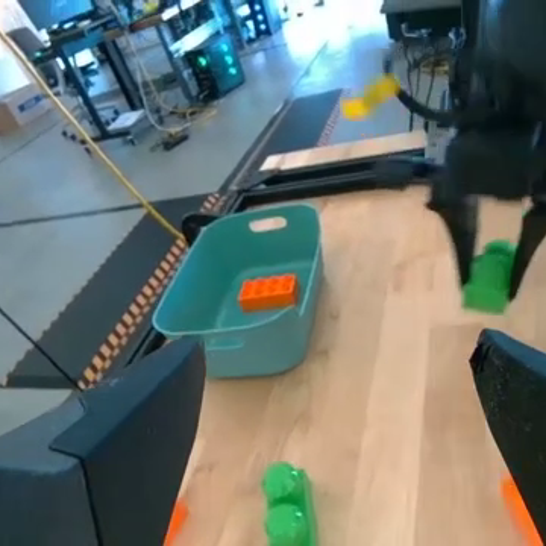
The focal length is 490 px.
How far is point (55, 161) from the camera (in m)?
4.800
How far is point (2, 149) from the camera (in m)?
5.503
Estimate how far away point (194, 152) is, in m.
3.830
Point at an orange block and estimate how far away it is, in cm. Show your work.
Position in the image: (269, 293)
Endpoints: (239, 297), (297, 289)
Size in the image = √((297 − 239)² + (297 − 289)²) = 59 px
Actual size ≈ 7.0 cm
Distance = focal length × actual size / size in the image = 490 × 7.0 / 59 = 58.1 cm
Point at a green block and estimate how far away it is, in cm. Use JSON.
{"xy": [285, 486], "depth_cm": 34.0}
